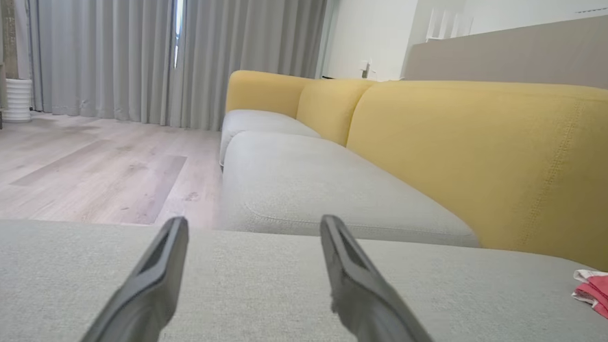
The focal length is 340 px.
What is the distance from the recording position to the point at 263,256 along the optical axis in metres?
0.407

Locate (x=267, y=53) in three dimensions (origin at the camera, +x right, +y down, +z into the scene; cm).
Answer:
(-39.8, -125.8, 367.1)

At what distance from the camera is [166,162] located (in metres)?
2.149

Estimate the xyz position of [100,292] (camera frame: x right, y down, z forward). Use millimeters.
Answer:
(-188, 113, 278)

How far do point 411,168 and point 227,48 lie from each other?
2946mm

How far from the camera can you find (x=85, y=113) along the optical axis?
3.344 meters

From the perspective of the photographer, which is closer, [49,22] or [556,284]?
[556,284]

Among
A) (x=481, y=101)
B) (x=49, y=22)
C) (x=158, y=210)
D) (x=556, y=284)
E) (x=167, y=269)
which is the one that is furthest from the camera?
(x=49, y=22)

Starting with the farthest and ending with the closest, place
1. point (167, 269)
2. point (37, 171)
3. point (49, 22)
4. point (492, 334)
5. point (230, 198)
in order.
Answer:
point (49, 22), point (37, 171), point (230, 198), point (492, 334), point (167, 269)

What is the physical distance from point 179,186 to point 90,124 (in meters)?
1.947

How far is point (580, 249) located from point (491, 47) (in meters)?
0.894

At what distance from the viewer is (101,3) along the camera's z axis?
3.169 metres

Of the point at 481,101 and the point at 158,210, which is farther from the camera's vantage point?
the point at 158,210

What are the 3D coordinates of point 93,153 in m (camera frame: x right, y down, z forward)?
(-1.389, -0.127, 2.048)

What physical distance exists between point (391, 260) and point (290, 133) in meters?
1.358

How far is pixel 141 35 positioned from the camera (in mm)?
3329

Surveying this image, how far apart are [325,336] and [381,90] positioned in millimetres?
1436

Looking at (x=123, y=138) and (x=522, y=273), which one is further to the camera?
(x=123, y=138)

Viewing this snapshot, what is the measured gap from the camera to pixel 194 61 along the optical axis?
11.513 ft

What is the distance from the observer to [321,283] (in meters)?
0.366

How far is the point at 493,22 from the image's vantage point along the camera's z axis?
5.829 ft

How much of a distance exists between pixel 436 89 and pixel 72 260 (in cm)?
117.4

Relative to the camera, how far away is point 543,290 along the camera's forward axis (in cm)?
46.6
